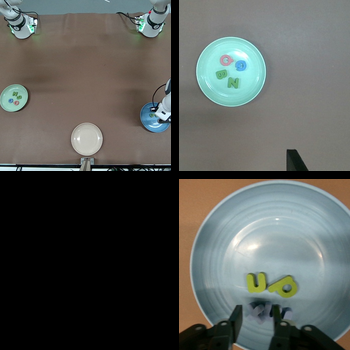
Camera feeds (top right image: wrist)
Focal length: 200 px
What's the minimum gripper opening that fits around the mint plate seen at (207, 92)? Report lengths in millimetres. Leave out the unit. 200
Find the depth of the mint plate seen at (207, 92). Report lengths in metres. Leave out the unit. 0.571
